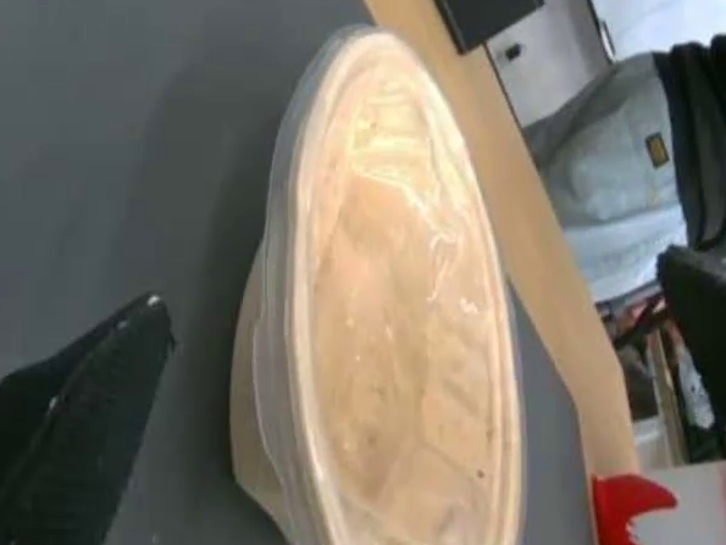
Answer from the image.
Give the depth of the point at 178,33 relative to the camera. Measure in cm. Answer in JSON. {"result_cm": 22.9}
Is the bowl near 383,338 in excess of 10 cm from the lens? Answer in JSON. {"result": true}
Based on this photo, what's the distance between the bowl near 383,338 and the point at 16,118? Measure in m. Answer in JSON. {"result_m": 0.152}
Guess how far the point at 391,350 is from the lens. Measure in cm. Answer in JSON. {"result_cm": 25.9}
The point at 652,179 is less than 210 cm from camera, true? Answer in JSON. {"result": true}
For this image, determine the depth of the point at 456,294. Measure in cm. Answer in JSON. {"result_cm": 27.8}
